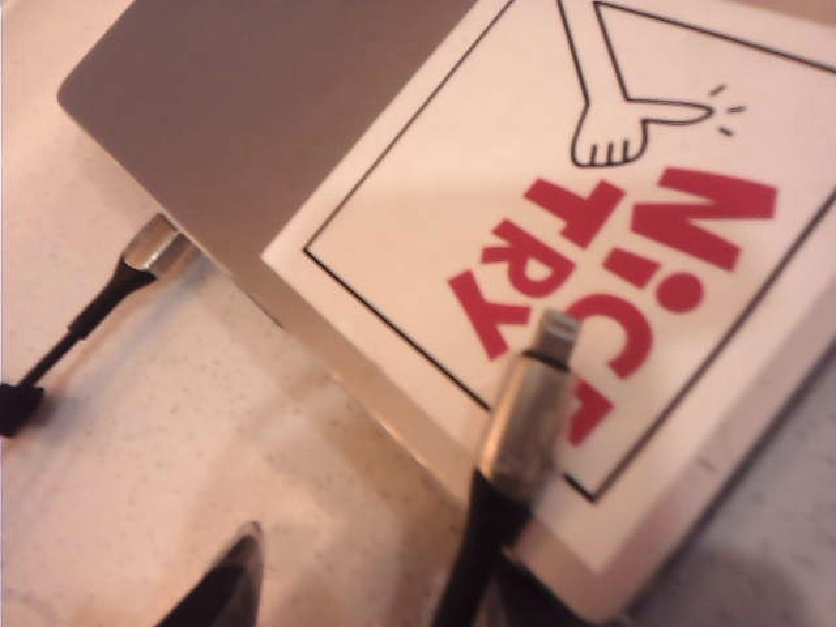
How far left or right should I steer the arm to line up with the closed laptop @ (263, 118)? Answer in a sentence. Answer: With respect to the gripper tips, the lateral displacement of the closed laptop @ (263, 118) is 0.033 m left.
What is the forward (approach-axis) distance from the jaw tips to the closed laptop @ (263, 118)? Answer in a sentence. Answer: The remaining forward travel before the fingers are even with the closed laptop @ (263, 118) is 0.088 m.
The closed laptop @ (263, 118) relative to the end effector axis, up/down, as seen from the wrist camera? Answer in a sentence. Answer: Measured in the wrist cam image, the closed laptop @ (263, 118)'s vertical distance from the end effector's aim line is 0.050 m up.
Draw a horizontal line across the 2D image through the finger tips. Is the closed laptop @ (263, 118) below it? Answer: No.
